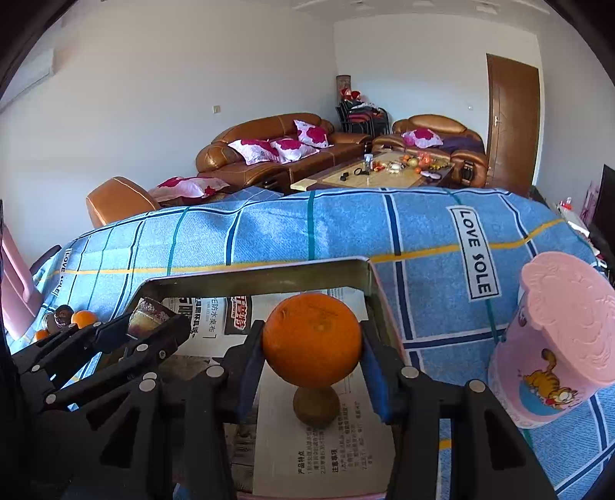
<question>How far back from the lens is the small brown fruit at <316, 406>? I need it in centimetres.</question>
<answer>11 centimeters.</answer>
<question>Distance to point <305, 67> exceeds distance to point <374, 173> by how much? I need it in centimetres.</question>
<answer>Estimated 120 centimeters.</answer>
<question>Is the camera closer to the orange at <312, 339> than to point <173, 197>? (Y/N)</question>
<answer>Y.</answer>
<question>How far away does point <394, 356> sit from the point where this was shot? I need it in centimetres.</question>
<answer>It's about 8 centimeters away.</answer>
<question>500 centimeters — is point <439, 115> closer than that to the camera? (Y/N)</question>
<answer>Y.</answer>
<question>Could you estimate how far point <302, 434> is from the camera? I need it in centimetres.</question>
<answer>Estimated at 11 centimeters.</answer>
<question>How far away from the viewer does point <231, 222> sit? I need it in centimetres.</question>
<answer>Maybe 24 centimeters.</answer>
